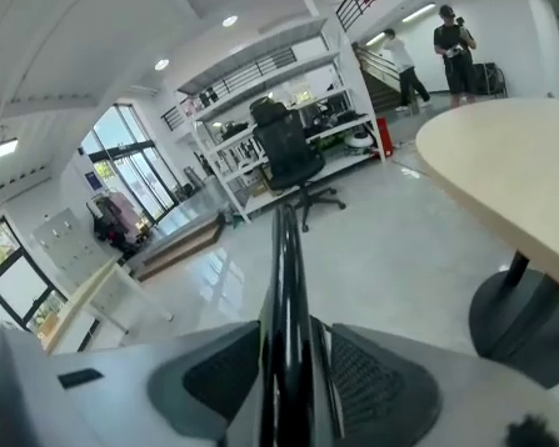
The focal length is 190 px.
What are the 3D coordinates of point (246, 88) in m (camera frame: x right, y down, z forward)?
(-0.362, -1.431, 1.762)

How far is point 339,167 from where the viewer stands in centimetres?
218.4

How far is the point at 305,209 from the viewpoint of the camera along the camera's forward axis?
1.750 meters

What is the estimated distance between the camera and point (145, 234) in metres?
4.149

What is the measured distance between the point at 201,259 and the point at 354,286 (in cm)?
190.7

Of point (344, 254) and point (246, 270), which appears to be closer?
point (344, 254)

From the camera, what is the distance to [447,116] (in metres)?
0.371

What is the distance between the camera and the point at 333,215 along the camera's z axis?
166.9 cm

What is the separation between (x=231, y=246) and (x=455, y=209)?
2.138 meters

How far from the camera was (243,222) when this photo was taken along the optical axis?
2571 millimetres

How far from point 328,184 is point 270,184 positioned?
0.996 metres

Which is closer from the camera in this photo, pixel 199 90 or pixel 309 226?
pixel 309 226

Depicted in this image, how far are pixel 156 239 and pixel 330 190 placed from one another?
3.464 m

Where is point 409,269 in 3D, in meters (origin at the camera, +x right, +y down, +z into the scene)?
(0.711, 0.247, 0.876)

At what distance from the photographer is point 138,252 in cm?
345.3

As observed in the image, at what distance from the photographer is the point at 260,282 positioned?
4.561 feet

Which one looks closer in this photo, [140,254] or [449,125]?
[449,125]

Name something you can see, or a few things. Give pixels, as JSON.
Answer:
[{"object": "table", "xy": [555, 185]}]
